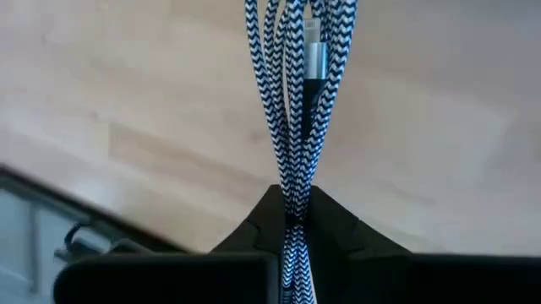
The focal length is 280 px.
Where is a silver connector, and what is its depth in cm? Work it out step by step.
Pixel: (314, 46)
Opposite edges: (315, 18), (315, 78)
Size in the image = 78 - 18 = 60 px
Real size ≈ 1.7 cm
Depth = focal length · real size / size in the image = 280 · 1.7 / 60 = 7.9 cm
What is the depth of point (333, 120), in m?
0.177
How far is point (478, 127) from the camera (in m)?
0.155
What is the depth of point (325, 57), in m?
0.077
